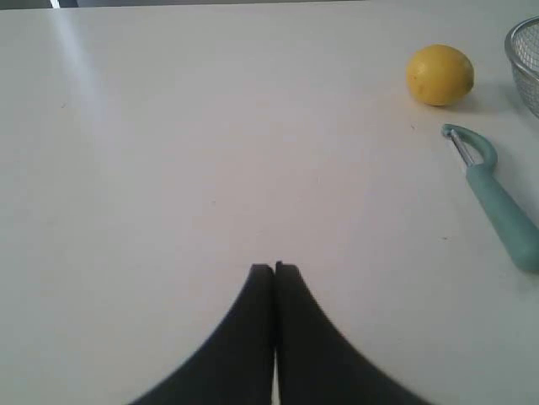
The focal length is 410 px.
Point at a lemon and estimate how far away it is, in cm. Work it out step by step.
Position in the image: (439, 74)
Opposite edges: (440, 44), (440, 106)
Size in the image = 106 - 44 = 62 px
True size ~ 5.9 cm
Depth = focal length * true size / size in the image = 410 * 5.9 / 62 = 39.0 cm
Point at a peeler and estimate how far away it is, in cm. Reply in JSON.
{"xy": [497, 197], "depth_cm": 30.4}
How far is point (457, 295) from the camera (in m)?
0.259
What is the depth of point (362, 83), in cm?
46.7
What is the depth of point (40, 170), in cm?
36.2
